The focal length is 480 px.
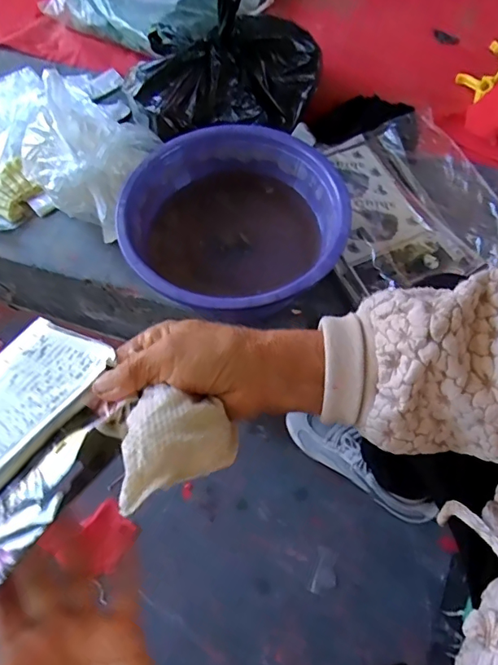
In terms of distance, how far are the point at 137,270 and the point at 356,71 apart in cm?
63.9

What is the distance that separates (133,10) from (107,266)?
50.2 cm

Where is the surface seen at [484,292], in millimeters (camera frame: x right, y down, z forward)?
(146, -24, 299)

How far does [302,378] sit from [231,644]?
0.513 meters

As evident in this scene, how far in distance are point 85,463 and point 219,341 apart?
101 millimetres

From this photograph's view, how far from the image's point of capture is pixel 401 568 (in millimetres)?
682

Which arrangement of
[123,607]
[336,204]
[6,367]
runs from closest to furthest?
[123,607]
[6,367]
[336,204]

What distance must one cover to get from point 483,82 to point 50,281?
2.537 feet

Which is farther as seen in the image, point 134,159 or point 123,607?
point 134,159

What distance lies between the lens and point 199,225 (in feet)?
2.306

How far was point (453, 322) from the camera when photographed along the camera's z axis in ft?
0.903

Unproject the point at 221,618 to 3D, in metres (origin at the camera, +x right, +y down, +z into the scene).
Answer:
(-0.037, 0.384, 0.651)

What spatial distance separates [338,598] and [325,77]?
889 millimetres

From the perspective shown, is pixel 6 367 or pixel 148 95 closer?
pixel 6 367

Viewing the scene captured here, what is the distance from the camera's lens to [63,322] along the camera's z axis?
2.791ft

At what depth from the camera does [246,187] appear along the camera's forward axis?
0.707 meters

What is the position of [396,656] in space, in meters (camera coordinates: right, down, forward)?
(0.190, 0.415, 0.620)

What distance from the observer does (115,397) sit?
0.296m

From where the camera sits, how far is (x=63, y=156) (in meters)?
0.653

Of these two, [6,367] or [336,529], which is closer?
[6,367]

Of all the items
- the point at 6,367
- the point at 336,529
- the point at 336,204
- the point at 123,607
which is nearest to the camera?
the point at 123,607

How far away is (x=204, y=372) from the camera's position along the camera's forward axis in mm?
289

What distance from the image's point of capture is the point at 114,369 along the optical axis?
301 millimetres
